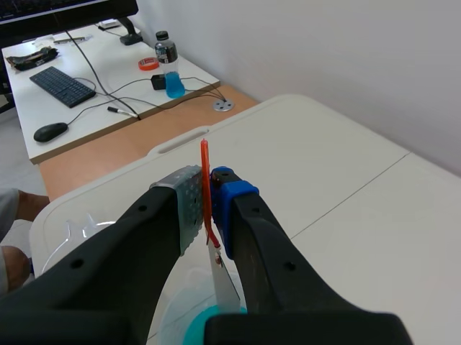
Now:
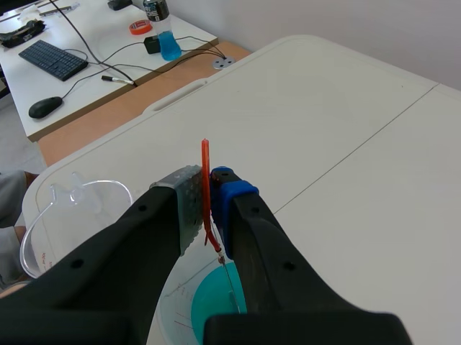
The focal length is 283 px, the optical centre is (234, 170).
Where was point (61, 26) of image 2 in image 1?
[73, 55]
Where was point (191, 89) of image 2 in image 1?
[194, 135]
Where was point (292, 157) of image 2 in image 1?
[280, 208]
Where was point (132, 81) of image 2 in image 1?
[136, 114]
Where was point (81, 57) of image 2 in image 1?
[90, 87]
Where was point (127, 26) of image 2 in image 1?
[136, 62]
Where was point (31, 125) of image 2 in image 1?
[34, 148]
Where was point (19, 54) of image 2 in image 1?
[30, 78]
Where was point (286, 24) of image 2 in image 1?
[283, 78]
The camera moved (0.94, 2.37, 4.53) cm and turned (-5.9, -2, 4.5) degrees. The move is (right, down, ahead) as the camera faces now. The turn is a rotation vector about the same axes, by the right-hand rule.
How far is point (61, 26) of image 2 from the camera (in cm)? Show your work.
In image 1: (73, 55)
Lens distortion: small
Corrected for the turn = (73, 55) rotated by (5.9, 2, -4.5) degrees = (69, 35)
Parallax in y = 35 - 26 = 9 px, too small to triangulate
Depth by eye: about 127.5 cm
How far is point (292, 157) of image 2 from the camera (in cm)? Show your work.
In image 1: (280, 208)
Lens distortion: small
Corrected for the turn = (280, 208) rotated by (5.9, 2, -4.5) degrees = (292, 175)
Parallax in y = 175 - 157 = 18 px
Pixels from centre = 175 - 170 = 5 px
Depth = (focal length * move down - pixels from centre * move ahead) / parallax = (283 * 2.37 - 5 * 4.53) / 18 = (670.71 - 22.65) / 18 = 648.06 / 18 = 36.0 cm
